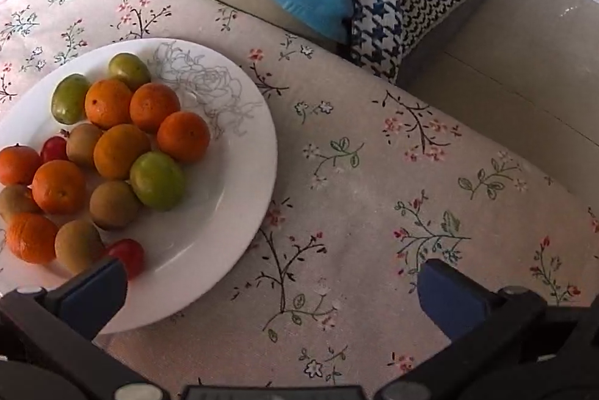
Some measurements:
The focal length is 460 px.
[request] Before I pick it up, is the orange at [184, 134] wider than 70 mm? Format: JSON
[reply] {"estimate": false}
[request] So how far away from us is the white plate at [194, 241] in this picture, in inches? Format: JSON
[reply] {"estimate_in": 9.3}
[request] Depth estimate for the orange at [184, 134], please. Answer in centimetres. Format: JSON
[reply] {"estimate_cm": 24.9}
